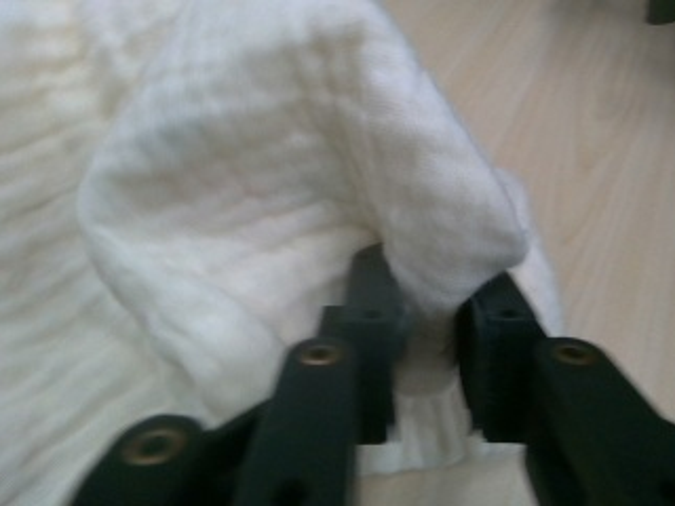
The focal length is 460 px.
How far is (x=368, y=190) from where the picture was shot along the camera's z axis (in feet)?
0.330

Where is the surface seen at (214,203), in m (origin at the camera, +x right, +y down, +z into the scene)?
(-0.028, -0.012, 0.109)

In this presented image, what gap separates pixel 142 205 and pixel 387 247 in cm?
5.4

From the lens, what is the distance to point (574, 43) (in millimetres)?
233

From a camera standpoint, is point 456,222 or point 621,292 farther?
point 621,292

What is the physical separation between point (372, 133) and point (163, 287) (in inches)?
2.13

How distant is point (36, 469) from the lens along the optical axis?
10.6cm

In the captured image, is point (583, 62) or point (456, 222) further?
point (583, 62)

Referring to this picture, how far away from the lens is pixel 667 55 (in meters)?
0.248

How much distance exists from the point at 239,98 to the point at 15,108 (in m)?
0.089

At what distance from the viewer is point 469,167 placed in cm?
8.6

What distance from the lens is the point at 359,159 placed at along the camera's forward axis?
9.9cm

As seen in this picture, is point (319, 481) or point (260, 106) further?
point (260, 106)

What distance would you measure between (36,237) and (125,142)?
0.160 ft

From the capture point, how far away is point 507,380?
0.072 meters

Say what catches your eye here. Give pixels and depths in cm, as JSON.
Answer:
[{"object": "cloth", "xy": [279, 190], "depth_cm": 11.1}]

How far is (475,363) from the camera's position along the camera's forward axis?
0.075 m

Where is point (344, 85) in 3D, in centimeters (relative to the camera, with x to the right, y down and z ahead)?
(0.2, -3.6, 9.8)
